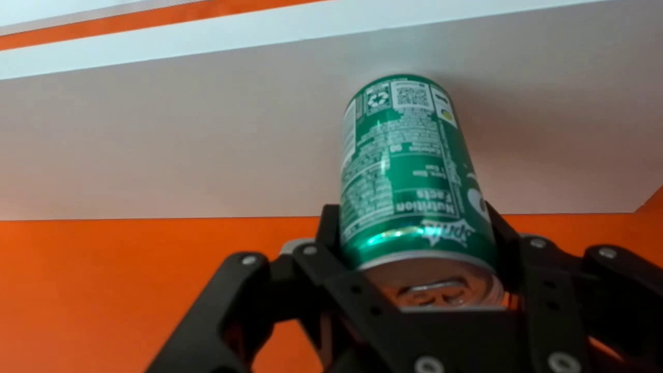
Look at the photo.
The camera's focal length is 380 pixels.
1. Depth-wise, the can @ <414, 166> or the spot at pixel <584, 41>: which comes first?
The closer one is the can @ <414, 166>.
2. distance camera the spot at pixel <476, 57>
The depth is 174 millimeters.
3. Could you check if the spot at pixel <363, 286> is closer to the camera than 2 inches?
Nope
